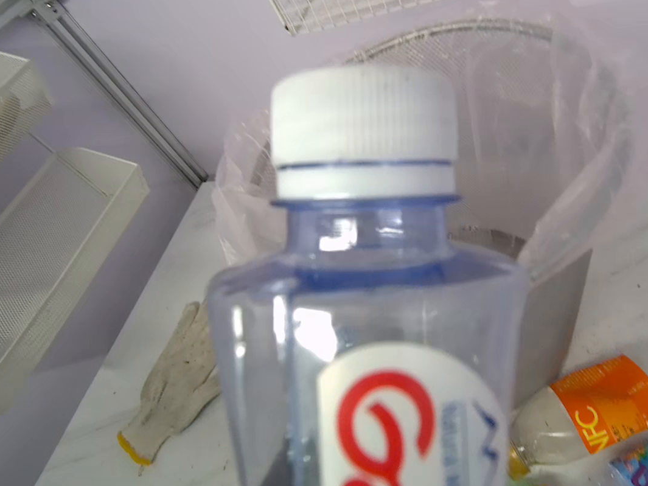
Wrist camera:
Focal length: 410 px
- What would you say the width of the white cap seen at 361,122 is? (in inches) Number only.
= 0.8
- What's the distance to the white cap seen at 361,122 from the camera position? (in inches) Number only.
= 2.5
- Tell me how long the white cap seen at 361,122 is, end to end. (in inches) Number only.
= 1.2
